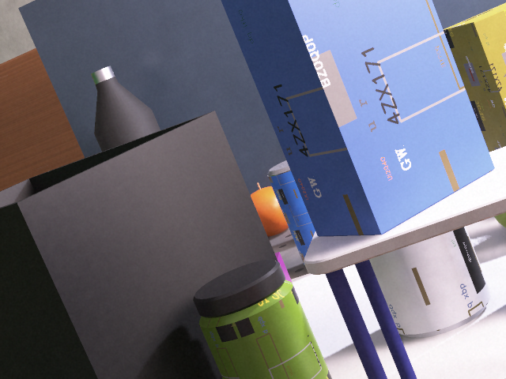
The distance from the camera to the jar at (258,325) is 617 mm.
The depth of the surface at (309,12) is 459 mm.
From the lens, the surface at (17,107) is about 1748 mm away.
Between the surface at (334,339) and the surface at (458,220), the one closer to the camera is the surface at (458,220).
